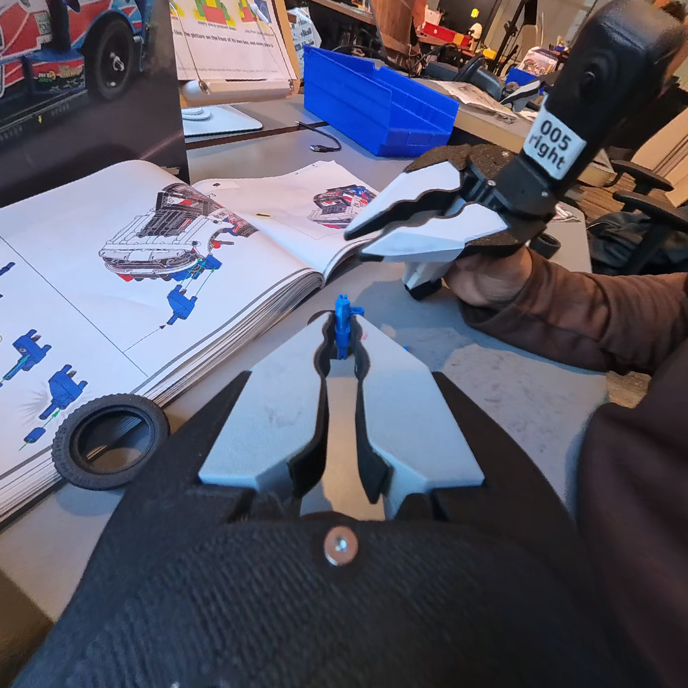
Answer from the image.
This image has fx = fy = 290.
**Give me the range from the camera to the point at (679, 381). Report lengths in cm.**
20 cm

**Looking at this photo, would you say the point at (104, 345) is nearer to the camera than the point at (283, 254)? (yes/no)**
yes

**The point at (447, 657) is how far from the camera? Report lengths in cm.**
4 cm

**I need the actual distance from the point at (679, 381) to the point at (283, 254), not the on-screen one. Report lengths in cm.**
31 cm

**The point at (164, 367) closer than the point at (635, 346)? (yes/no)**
yes

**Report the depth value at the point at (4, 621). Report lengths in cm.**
11 cm

